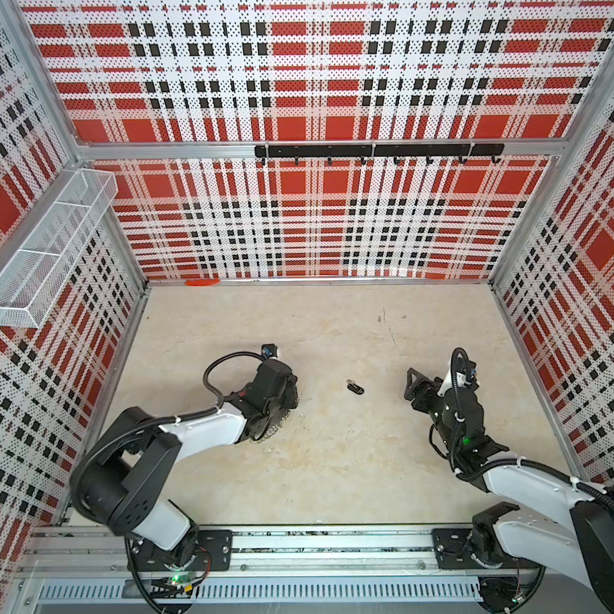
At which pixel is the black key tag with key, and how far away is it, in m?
(352, 386), 0.989 m
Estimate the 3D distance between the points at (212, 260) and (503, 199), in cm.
90.0
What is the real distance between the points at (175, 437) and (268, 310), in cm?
69.4
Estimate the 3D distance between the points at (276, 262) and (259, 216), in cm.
19.5
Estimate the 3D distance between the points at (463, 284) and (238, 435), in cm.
96.2
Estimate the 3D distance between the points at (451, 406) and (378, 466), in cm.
28.1
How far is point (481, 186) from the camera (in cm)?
103.1
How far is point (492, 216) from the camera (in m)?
1.10
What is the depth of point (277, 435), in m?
0.91
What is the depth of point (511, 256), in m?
1.16
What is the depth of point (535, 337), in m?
1.09
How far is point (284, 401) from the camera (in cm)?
82.5
